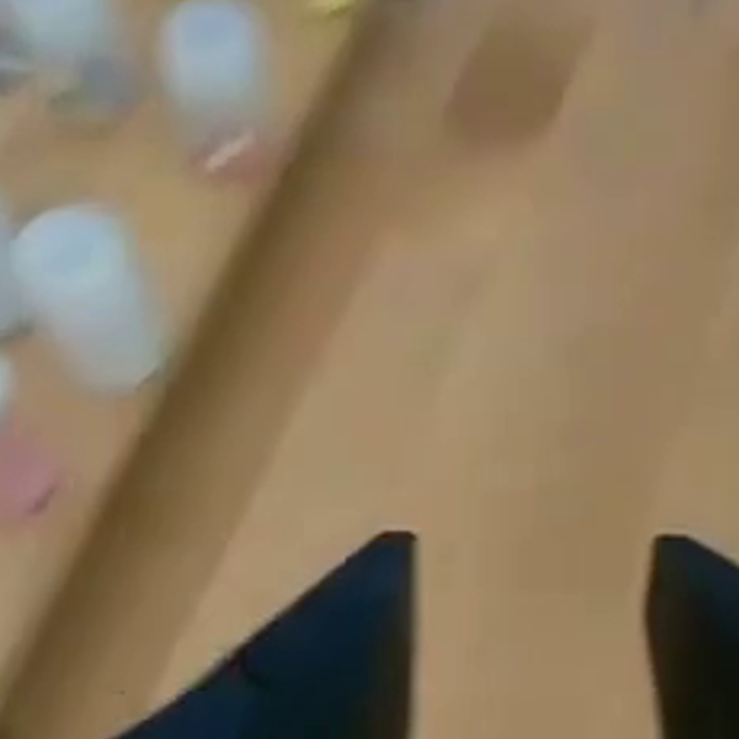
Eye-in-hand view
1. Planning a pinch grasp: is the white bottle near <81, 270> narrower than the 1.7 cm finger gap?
No.
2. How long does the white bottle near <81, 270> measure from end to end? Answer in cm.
6
